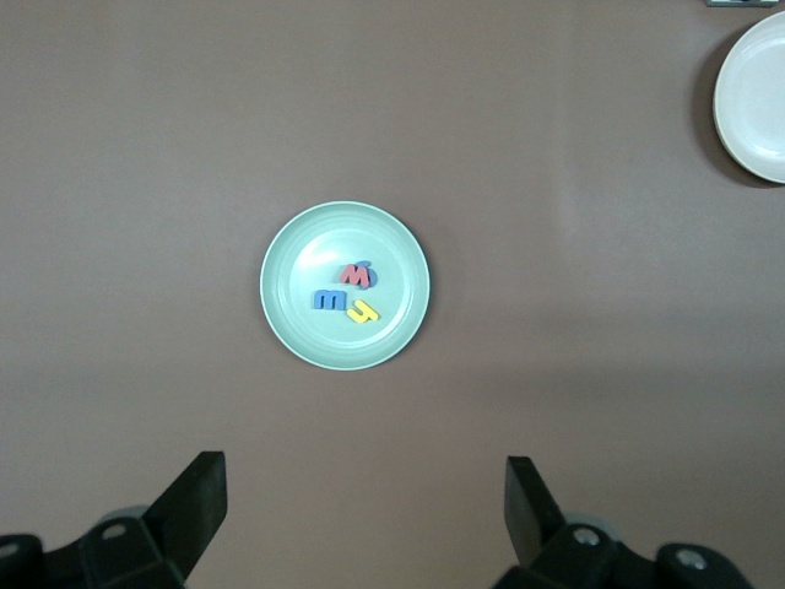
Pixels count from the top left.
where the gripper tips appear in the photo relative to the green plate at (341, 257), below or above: Below.
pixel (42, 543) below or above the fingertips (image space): Below.
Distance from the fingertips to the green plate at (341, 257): 0.435 m.
